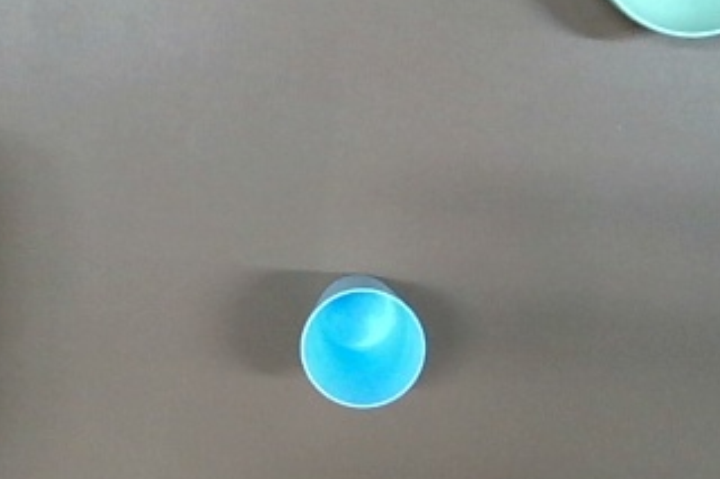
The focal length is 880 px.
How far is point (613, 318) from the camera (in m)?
0.625
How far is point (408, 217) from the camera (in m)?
0.613
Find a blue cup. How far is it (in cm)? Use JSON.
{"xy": [365, 347], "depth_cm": 60.1}
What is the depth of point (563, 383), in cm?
63.2
